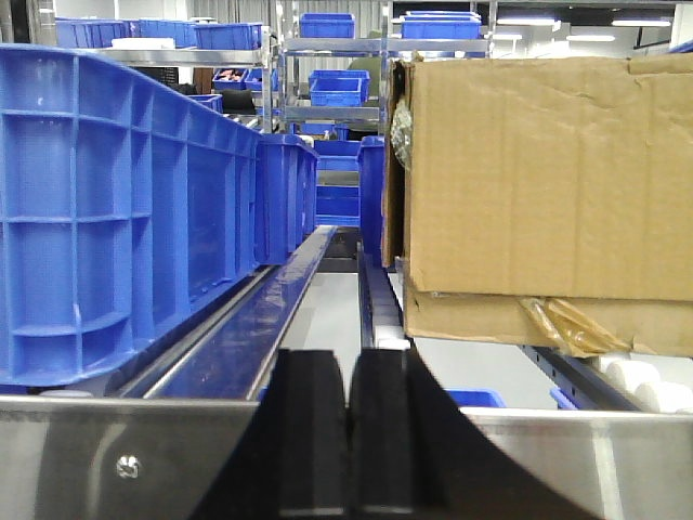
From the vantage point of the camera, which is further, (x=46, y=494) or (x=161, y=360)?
(x=161, y=360)

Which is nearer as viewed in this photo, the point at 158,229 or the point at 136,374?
the point at 136,374

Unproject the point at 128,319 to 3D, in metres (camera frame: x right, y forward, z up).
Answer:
(-0.122, 0.295, -0.041)

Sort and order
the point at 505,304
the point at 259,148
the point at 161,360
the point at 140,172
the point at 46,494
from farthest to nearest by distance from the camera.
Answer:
1. the point at 259,148
2. the point at 505,304
3. the point at 161,360
4. the point at 140,172
5. the point at 46,494

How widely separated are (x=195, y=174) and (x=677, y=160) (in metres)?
0.333

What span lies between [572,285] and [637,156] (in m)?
0.092

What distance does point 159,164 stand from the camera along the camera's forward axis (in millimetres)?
340

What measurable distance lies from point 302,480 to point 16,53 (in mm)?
246

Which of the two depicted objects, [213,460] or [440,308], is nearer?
[213,460]

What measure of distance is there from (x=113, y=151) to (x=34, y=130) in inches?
1.58

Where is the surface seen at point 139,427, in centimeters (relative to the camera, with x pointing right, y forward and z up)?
(-7.1, 18.3, -6.2)

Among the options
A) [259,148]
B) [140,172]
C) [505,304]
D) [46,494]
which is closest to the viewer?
[46,494]

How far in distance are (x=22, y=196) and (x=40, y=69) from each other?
5.9 cm

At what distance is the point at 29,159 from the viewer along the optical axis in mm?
249

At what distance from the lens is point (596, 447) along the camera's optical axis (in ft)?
0.760

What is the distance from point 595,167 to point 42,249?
323mm

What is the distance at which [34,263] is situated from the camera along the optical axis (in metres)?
0.256

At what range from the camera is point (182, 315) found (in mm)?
382

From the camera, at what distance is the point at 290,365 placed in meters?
0.106

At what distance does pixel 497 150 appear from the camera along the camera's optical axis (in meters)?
0.354

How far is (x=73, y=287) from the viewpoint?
0.857ft

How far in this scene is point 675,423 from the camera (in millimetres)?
220

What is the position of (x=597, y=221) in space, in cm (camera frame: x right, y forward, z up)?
(16.1, 35.0, 1.6)
